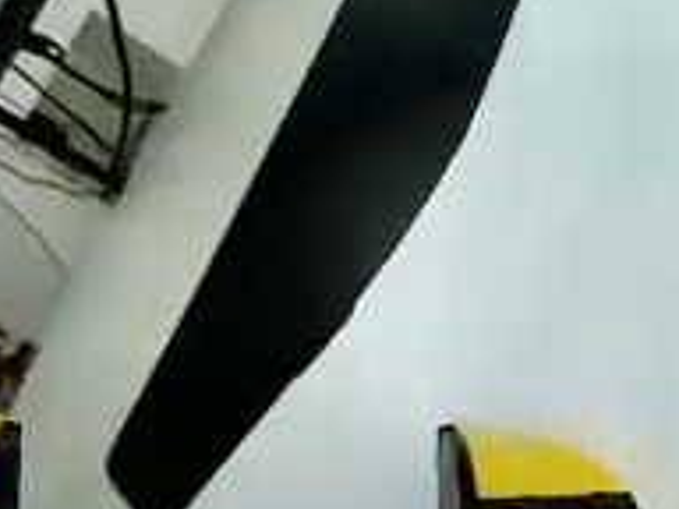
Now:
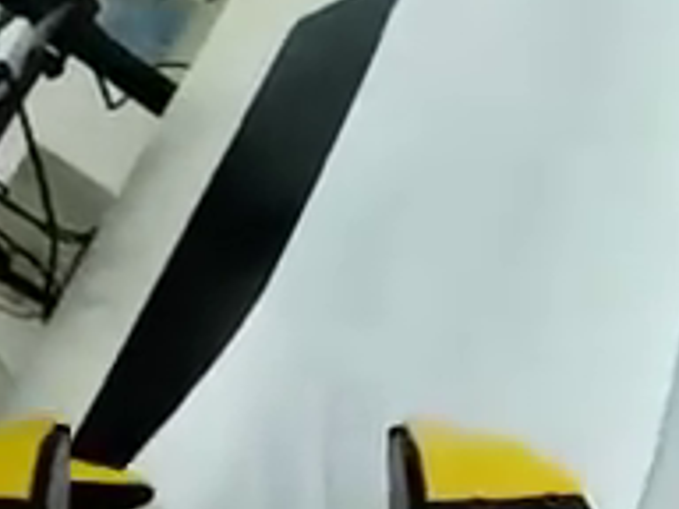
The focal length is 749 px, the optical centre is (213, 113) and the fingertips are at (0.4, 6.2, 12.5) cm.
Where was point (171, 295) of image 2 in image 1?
[294, 163]
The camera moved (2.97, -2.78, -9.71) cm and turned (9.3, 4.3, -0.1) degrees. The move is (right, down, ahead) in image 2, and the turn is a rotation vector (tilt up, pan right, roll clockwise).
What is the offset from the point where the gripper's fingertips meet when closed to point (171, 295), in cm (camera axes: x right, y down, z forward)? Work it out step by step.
Same point in image 1: (294, 163)
Lens distortion: small
With the camera's turn undone = (294, 163) rotated by (-9.3, -4.3, 0.1) degrees = (238, 287)
Disparity in x = 238 - 171 = 67 px
Pixels from centre = 238 - 213 = 25 px
Depth = (focal length * move right - pixels from centre * move ahead) / disparity = (749 * 2.97 - 25 * (-9.71)) / 67 = (2224.53 - (-242.75)) / 67 = 2467.28 / 67 = 36.8 cm
Right of the camera ≈ -2.1 cm
Down from the camera ≈ 9.1 cm
From the fingertips = (right, down, depth) - fingertips = (-2.1, 9.1, 36.8) - (0.4, 6.2, 12.5) = (-2.5, 2.9, 24.3) cm
Between the fingers? no
